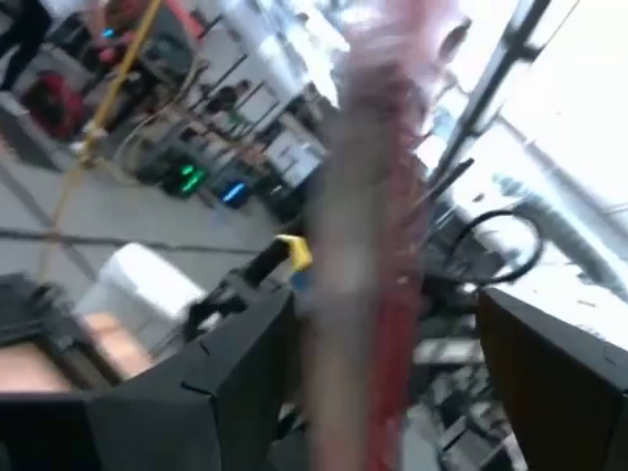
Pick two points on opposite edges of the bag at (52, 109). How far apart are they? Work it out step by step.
True size ≈ 40.7 cm
Opposite edges: (37, 124), (73, 89)
Apparent size = sqrt((73 - 37)^2 + (124 - 89)^2) = 50 px
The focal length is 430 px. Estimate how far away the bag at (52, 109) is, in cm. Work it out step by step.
Depth = focal length * true size / apparent size = 430 * 40.7 / 50 = 350.0 cm
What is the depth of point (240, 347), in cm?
7.4
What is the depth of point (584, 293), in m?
3.806
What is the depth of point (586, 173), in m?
3.641
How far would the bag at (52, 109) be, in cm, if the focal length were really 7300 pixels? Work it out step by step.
Depth = focal length * true size / apparent size = 7300 * 40.7 / 50 = 5942.2 cm
